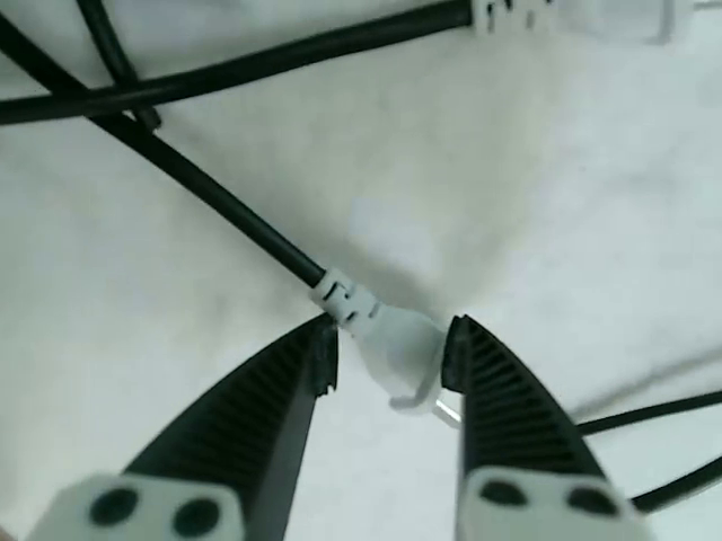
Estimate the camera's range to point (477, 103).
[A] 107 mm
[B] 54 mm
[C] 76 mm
[A]
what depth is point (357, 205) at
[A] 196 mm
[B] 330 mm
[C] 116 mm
[C]
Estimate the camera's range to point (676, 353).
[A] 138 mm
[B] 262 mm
[A]
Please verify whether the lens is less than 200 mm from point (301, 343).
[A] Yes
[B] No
[A]
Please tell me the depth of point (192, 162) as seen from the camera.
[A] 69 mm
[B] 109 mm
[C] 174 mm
[B]
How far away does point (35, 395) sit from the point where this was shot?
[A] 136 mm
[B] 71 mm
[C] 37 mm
[A]
